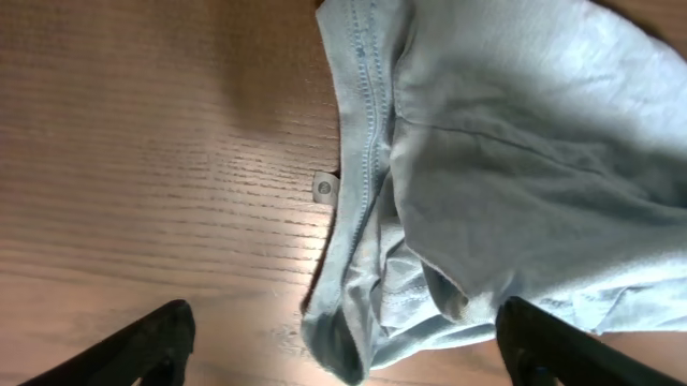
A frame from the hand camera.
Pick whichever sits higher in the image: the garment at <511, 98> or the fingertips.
the garment at <511, 98>

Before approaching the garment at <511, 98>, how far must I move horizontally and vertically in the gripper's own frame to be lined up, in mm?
right by 77 millimeters / up by 42 millimeters

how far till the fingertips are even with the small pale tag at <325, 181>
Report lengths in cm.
~8.4 centimeters

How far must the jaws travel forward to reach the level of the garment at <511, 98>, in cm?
~9.2 centimeters

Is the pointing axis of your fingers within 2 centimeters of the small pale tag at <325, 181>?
yes

